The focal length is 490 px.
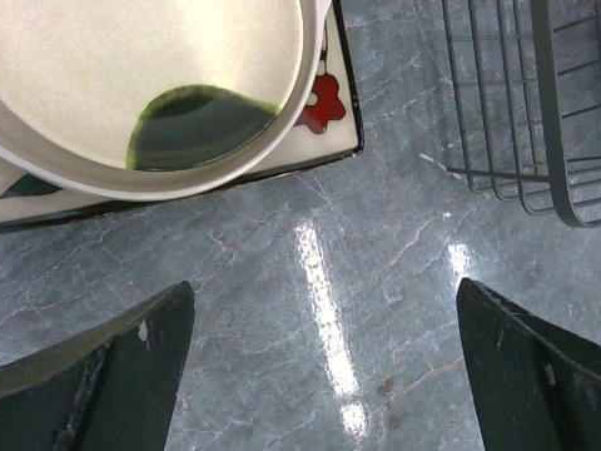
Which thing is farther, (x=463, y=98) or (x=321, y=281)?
(x=463, y=98)

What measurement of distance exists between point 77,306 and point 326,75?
0.613 feet

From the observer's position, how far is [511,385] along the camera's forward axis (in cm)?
10.2

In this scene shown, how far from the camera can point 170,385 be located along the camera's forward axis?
0.130 metres

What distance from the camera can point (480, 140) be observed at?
0.353 metres

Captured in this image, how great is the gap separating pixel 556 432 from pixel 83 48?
0.780 ft

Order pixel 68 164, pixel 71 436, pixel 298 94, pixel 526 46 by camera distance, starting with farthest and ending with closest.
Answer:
pixel 526 46, pixel 298 94, pixel 68 164, pixel 71 436

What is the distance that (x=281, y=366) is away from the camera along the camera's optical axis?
30.1cm

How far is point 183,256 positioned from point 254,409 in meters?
0.102

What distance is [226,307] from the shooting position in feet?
0.944

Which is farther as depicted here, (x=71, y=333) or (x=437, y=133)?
(x=437, y=133)

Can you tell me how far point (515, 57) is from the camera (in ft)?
1.189

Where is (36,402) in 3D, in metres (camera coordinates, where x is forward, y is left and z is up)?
(0.072, 0.038, -0.026)

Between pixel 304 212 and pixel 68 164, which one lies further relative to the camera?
pixel 304 212

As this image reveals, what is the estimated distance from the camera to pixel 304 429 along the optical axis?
1.007ft

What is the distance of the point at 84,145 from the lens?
8.76 inches

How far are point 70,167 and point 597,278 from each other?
0.405m

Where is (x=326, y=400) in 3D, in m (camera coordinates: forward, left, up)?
(0.312, -0.017, -0.112)

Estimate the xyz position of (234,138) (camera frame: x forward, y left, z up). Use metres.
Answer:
(0.243, 0.032, 0.043)

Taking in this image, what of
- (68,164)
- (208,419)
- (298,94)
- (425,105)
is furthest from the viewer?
(425,105)

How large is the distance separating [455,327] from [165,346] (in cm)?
27.0

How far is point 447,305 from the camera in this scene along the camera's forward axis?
0.345 metres

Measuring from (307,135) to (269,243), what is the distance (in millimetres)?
68
